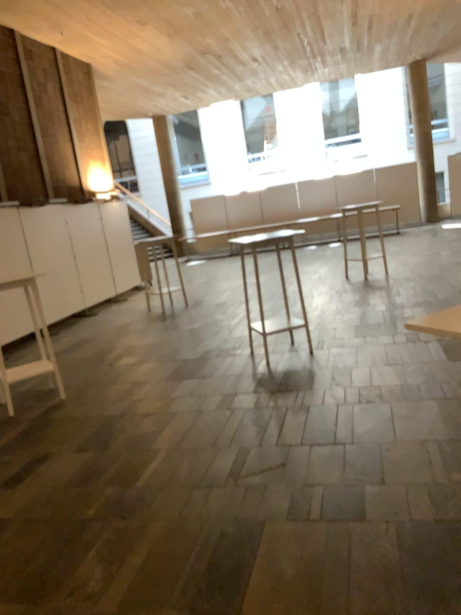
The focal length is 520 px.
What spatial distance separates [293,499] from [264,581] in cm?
58

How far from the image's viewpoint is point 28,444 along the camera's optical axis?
12.8 feet

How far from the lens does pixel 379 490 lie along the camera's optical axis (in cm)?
263

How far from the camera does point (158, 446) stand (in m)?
3.52

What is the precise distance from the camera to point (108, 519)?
2.76 m

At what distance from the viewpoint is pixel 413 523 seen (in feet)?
7.68

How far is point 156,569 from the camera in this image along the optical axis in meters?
2.30

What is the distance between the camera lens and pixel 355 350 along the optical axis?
4.82 meters

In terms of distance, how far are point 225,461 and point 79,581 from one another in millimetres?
1126

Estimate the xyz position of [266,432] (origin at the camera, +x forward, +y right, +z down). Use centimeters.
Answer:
(351, 25, 90)

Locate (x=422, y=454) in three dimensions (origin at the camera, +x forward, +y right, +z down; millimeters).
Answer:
(2920, 1092, 866)

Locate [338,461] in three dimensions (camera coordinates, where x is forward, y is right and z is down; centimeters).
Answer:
(298, 63, 93)

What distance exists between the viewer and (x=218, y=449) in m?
3.36

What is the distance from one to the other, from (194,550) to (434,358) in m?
2.85

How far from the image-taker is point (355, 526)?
2.37 m

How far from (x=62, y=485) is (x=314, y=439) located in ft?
5.26
